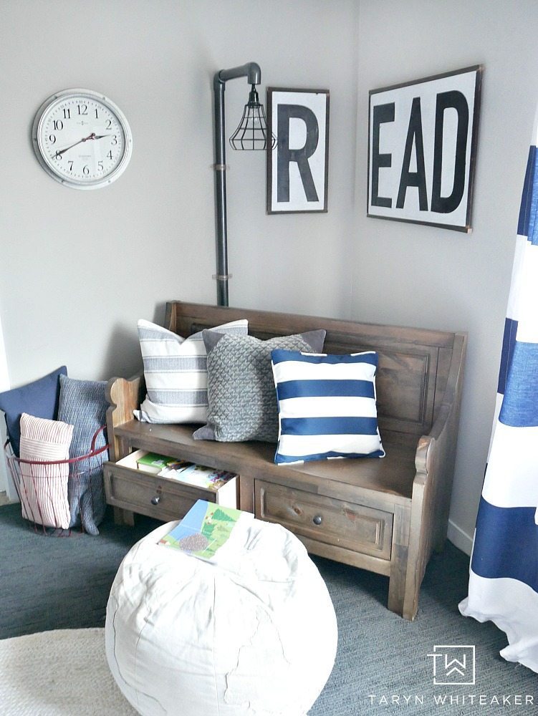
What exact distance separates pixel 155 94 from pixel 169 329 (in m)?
0.98

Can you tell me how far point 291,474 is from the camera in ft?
7.14

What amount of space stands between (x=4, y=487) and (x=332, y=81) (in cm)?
230

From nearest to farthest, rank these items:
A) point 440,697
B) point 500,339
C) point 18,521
point 440,697
point 500,339
point 18,521

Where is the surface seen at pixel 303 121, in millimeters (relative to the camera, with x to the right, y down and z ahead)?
(152, -1049, 2836)

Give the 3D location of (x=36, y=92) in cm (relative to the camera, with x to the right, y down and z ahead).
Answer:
(-90, -103, 248)

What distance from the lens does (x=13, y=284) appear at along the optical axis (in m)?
2.63

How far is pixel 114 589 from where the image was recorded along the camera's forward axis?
1.73 m

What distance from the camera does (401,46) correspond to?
2564 mm

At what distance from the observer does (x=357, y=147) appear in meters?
2.93

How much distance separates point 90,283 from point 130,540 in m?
1.08

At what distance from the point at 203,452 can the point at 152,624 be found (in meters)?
0.83

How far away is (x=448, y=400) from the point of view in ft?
7.29

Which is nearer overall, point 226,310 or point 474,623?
point 474,623

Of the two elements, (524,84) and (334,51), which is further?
(334,51)

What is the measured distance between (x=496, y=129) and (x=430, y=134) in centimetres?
30

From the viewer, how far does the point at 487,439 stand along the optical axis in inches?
92.4

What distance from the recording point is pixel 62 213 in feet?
8.63

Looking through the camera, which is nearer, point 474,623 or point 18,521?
point 474,623

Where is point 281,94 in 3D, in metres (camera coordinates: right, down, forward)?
(0.06, -1.15, 2.79)

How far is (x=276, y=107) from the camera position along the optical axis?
9.18ft

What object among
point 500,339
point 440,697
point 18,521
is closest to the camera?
point 440,697

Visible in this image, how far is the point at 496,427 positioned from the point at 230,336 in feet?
3.39
